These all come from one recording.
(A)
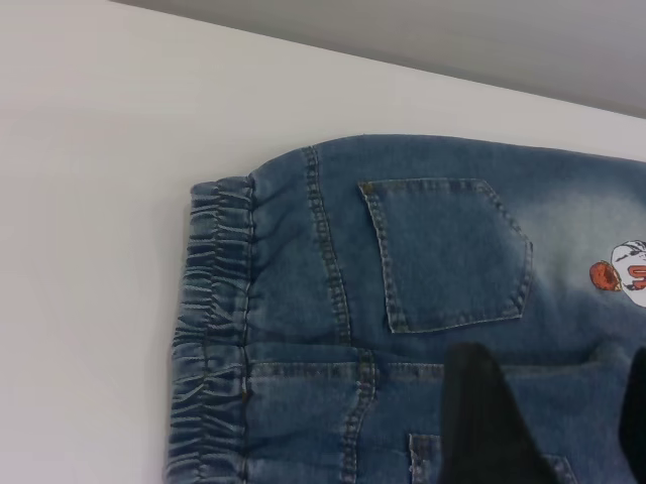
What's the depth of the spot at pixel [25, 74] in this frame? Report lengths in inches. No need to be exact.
The camera is 17in from the spot at pixel [25, 74].

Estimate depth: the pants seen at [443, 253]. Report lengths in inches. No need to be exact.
The camera is 18in from the pants seen at [443, 253].

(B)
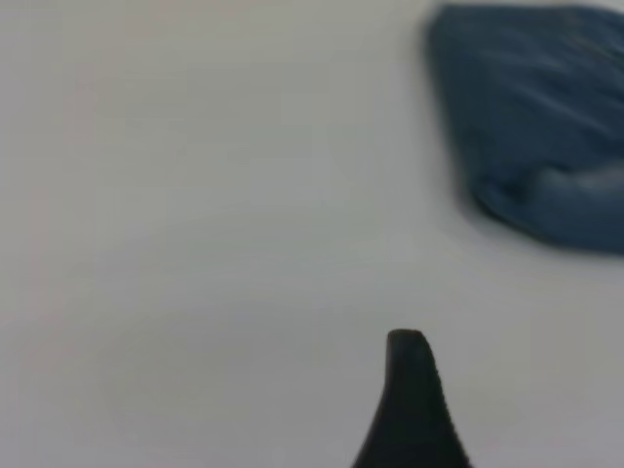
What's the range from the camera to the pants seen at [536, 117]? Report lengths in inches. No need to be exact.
21in from the camera.

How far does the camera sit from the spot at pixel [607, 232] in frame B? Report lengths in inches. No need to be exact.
Approximately 19in.

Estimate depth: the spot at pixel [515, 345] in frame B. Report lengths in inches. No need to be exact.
About 18in from the camera.

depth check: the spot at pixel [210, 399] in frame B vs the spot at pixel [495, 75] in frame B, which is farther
The spot at pixel [495, 75] in frame B is further away.

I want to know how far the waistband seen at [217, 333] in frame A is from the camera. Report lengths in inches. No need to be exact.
It's 14in away.

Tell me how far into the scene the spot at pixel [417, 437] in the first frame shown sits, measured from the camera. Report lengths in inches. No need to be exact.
The spot at pixel [417, 437] in the first frame shown sits about 15in away.

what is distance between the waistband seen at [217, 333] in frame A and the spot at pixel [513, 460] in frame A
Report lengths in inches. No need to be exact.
They're about 12in apart.

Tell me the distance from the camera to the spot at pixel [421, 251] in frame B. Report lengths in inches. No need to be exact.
Somewhere near 19in.

